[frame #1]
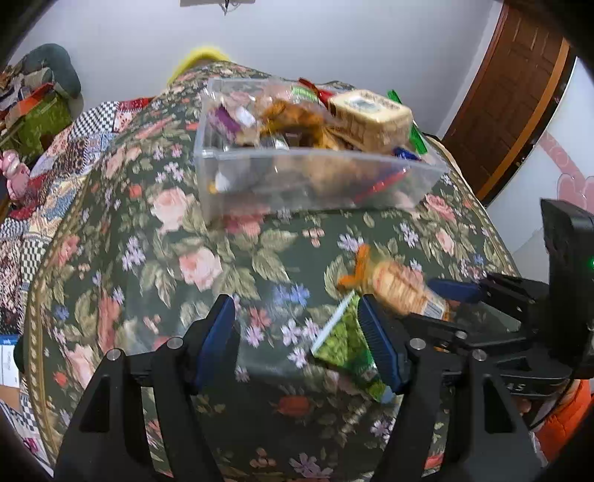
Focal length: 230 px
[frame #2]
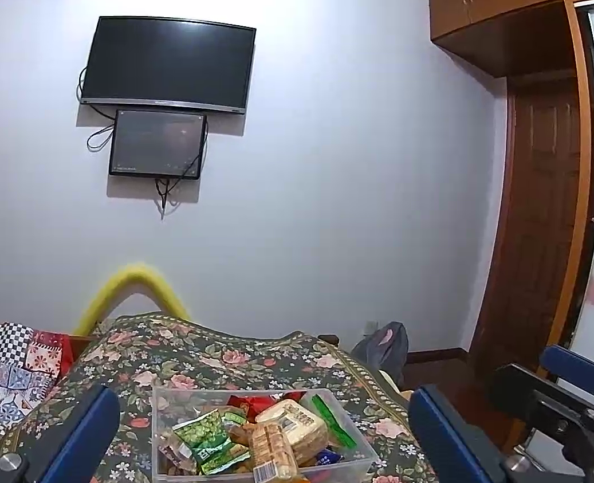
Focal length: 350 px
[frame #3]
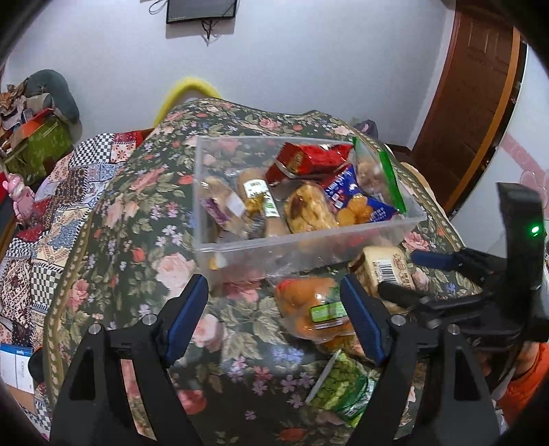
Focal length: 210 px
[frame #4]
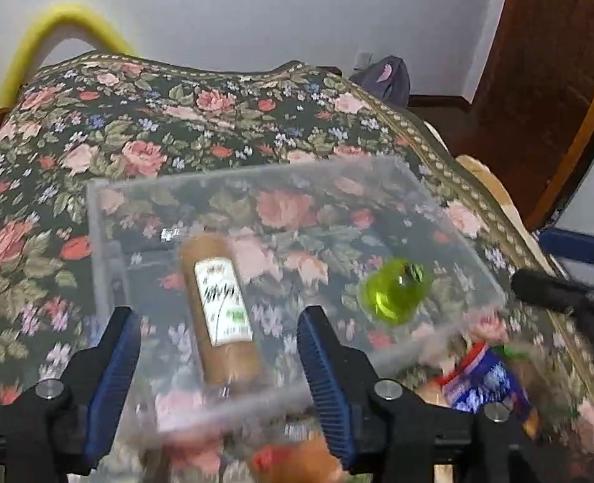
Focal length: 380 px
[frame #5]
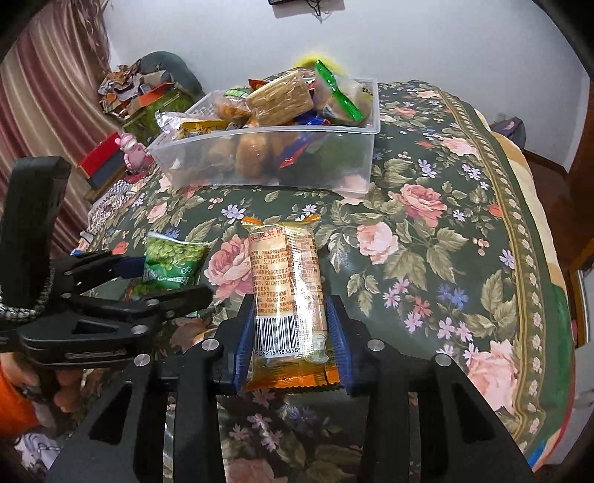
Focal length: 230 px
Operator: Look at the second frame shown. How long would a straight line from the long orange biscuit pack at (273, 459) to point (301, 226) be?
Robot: 146.1 centimeters
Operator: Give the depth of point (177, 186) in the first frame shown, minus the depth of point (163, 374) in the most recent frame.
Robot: 14.1 centimeters
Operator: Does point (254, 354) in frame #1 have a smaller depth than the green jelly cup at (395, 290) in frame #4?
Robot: yep
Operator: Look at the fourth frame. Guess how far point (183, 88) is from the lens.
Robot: 53.1 centimeters
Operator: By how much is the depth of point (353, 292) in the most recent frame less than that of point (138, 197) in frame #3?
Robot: 10.0 centimeters
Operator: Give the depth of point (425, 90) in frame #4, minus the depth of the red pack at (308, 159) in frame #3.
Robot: 175.3 centimeters
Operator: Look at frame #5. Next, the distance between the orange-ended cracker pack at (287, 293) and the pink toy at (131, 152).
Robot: 117.2 centimeters
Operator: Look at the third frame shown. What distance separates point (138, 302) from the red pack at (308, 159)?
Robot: 24.1 centimeters
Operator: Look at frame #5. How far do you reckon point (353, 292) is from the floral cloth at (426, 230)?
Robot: 8.3 centimeters
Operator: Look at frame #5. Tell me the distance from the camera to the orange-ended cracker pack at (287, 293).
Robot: 10.4 centimeters
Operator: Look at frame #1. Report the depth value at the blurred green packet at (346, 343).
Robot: 12.6 centimeters
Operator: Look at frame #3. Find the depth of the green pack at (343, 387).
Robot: 11.9 centimeters
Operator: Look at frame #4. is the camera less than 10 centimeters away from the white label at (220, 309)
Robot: nope
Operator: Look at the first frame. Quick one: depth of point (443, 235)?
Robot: 23.9 centimeters
